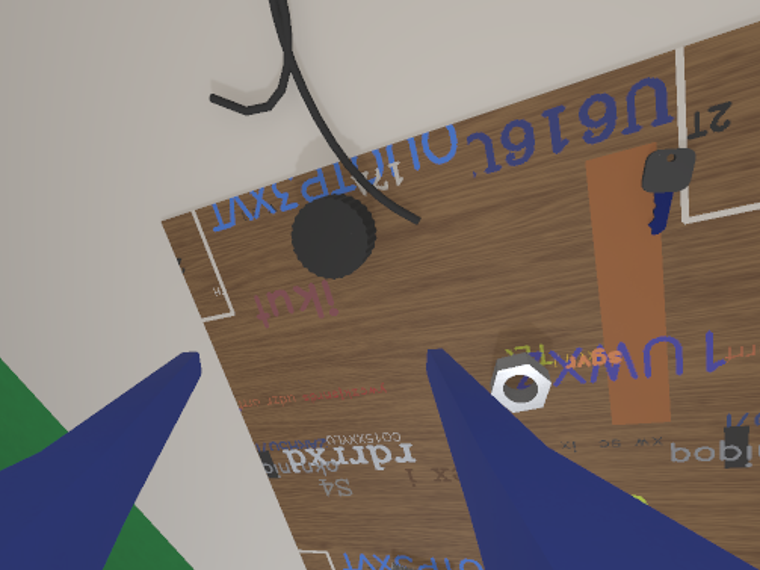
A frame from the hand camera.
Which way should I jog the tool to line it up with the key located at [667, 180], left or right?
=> Right, I think.
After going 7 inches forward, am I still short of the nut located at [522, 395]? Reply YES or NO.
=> NO
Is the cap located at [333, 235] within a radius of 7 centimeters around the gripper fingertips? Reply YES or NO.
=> NO
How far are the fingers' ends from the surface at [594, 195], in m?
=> Approximately 0.197 meters.
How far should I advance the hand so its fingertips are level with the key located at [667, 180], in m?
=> About 0.117 meters along the axis.
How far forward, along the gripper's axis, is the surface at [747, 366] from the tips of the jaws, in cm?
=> 10.0 centimeters forward.
